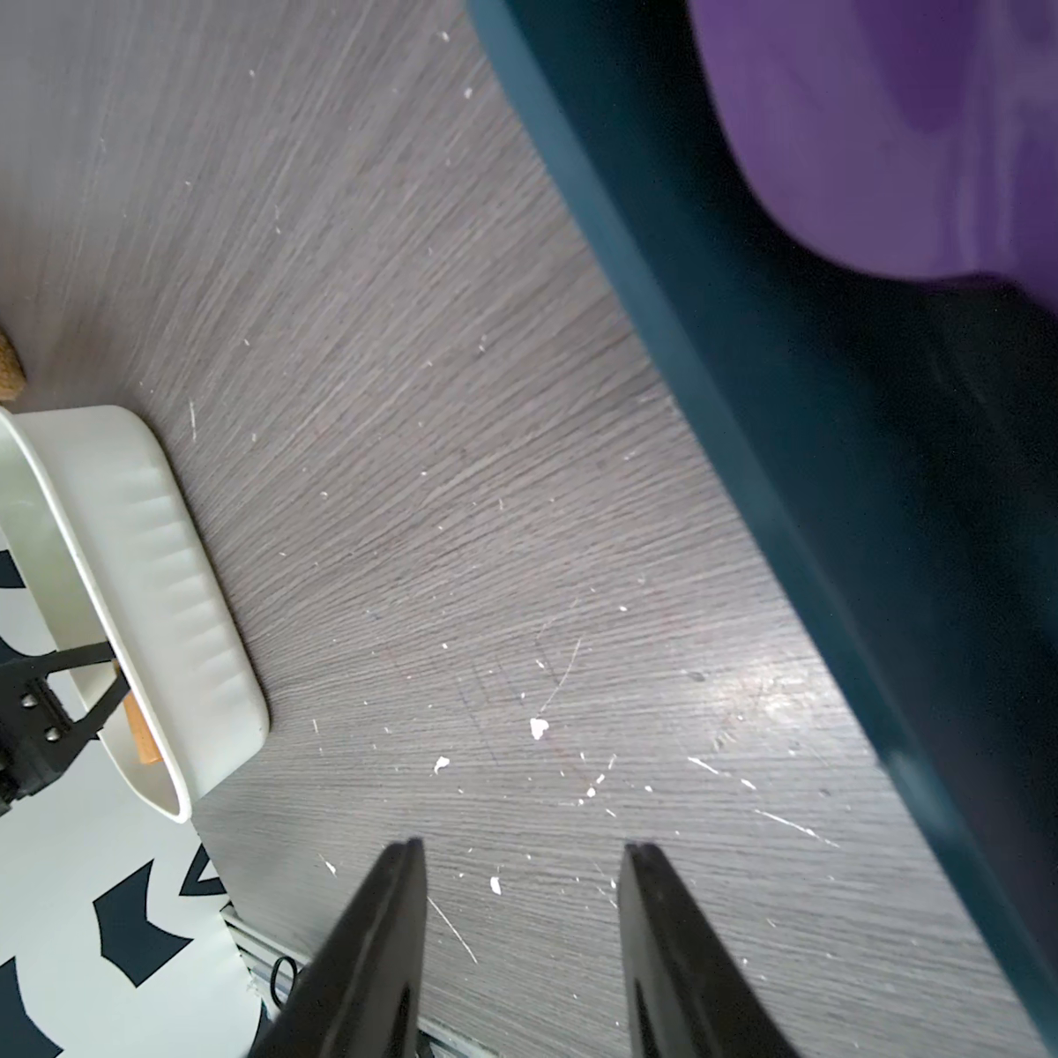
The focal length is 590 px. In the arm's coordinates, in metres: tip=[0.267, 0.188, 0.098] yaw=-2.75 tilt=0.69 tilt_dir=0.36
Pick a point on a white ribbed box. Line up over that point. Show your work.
White ribbed box: at (156, 570)
Where the gripper would land: (749, 624)
Gap right in the image ≈ -0.299 m
Gap up in the image ≈ -0.070 m (measured parallel to the ground, though from here the point appears above the landing spot)
Image right, in the arm's axes = (cos(yaw), sin(yaw)) = (cos(-2.75), sin(-2.75)) = (-0.924, -0.382)
Image up, in the arm's axes = (-sin(yaw), cos(yaw)) = (0.382, -0.924)
Move = gap right × image right + gap up × image up = -0.299 × (-0.924, -0.382) + (-0.070) × (0.382, -0.924) = (0.250, 0.179) m
New position = tip + move = (0.267, 0.188) + (0.250, 0.179) = (0.517, 0.367) m
Length of the move = √(0.250² + 0.179²) = 0.307 m
Lined up before the move (within 0.02 m)? 0.307 ≥ 0.02, so no
